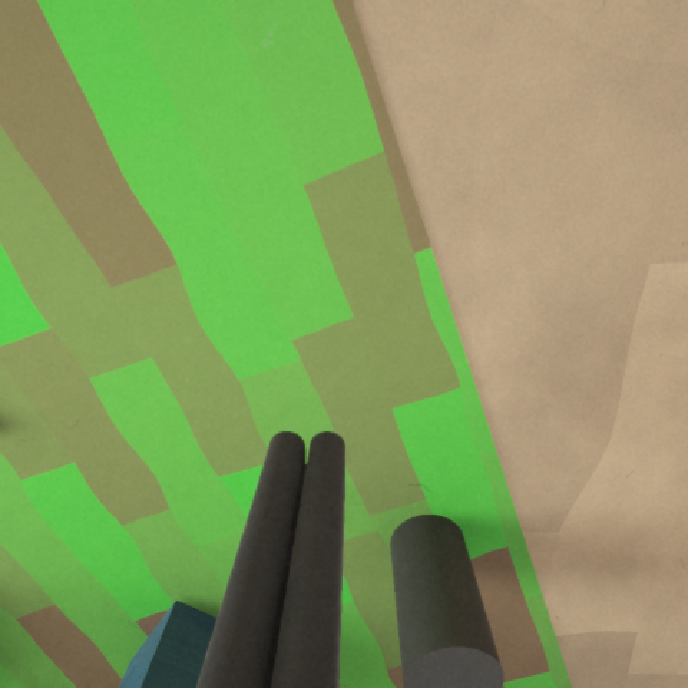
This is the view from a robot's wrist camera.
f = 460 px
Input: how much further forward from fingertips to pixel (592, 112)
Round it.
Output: About 5 cm.
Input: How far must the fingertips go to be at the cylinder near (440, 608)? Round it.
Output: About 7 cm.
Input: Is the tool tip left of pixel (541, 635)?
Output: Yes.
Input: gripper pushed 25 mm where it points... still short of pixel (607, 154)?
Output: Yes.
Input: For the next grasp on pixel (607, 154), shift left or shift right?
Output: Right.
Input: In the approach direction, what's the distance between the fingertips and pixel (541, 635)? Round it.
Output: About 4 cm.
